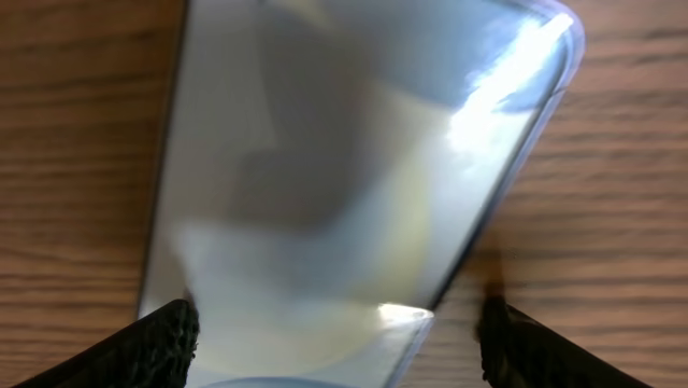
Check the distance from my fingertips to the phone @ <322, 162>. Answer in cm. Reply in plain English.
My estimate: 4.3 cm.
